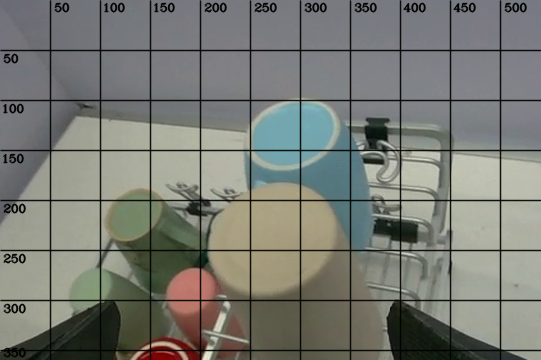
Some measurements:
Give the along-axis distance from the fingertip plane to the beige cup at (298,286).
about 2.5cm
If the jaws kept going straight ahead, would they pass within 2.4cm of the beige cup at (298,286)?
no
